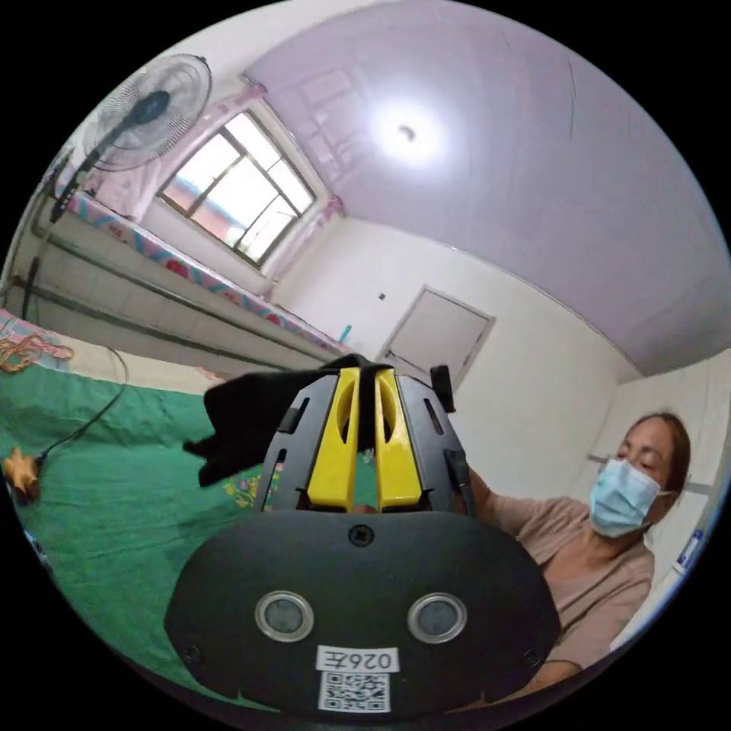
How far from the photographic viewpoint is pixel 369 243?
357.1 centimetres

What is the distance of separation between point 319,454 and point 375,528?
0.04 meters

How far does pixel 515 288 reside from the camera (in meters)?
2.72

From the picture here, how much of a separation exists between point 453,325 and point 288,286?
3096 mm

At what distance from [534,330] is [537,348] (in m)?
0.27

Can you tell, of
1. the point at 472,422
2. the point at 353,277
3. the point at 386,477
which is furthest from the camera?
the point at 353,277

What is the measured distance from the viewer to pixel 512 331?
103.00 inches

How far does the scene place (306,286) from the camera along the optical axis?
372.5 centimetres

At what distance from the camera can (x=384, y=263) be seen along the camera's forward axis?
340.1 centimetres

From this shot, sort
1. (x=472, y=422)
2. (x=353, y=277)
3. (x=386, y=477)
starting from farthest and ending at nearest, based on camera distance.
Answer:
(x=353, y=277) → (x=472, y=422) → (x=386, y=477)

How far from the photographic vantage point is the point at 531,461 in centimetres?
216.7

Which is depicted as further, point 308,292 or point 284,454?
point 308,292

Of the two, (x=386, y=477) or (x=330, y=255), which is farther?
(x=330, y=255)

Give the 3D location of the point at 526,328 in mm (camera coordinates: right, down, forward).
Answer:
(2280, -640, 2557)

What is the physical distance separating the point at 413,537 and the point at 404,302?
3369mm

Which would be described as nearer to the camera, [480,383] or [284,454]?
[284,454]

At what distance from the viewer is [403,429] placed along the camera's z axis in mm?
85

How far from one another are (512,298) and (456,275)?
957 mm

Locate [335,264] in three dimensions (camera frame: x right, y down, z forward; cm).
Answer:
(-61.7, -201.5, 366.9)

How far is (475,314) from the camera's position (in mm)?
2836

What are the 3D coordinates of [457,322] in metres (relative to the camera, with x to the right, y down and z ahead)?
(1.282, -0.729, 2.892)

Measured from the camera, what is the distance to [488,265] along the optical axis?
2.91 metres

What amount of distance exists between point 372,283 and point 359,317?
65.1 cm
